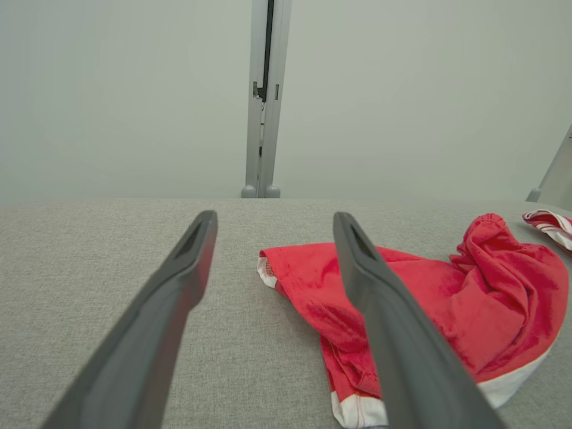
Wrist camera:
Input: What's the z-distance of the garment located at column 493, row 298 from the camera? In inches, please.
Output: 9.3
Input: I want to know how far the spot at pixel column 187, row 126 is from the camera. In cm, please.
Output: 67.2
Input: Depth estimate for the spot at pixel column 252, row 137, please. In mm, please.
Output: 724
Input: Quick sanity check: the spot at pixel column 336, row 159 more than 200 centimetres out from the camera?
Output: No
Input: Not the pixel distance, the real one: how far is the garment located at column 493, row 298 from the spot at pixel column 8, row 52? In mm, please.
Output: 863
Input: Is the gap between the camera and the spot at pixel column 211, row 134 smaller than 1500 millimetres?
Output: Yes
